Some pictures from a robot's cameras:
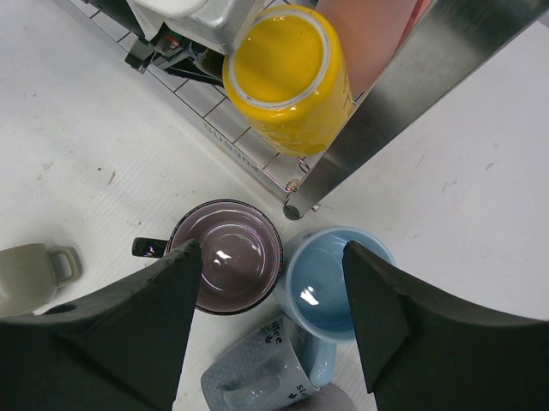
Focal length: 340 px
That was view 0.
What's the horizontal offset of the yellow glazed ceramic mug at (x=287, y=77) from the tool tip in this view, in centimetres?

right by 0.9 centimeters

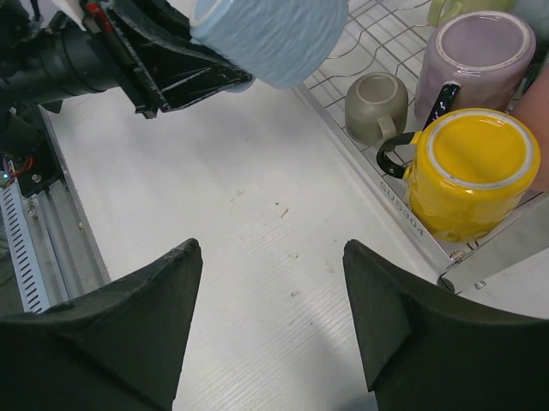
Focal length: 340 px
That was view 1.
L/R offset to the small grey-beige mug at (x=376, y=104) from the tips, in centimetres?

right by 9.7 centimeters

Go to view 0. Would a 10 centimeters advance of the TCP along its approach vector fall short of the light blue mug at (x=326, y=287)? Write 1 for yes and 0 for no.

0

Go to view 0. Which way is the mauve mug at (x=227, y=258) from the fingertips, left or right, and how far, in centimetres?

left by 4.6 centimeters

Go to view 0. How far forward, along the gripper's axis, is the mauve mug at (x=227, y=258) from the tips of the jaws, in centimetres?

around 9.0 centimeters

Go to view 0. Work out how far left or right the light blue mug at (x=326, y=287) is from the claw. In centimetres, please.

right by 4.5 centimeters

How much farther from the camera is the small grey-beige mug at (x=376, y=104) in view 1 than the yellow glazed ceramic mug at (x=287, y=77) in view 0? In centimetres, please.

9.7 centimeters

